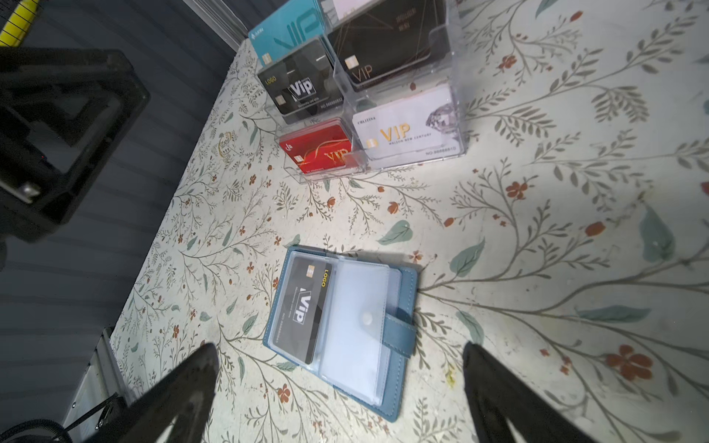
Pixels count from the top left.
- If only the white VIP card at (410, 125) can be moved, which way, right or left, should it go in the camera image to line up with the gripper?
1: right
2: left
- 2: left
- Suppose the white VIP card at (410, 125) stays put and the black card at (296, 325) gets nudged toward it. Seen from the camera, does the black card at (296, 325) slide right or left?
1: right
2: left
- 1: right
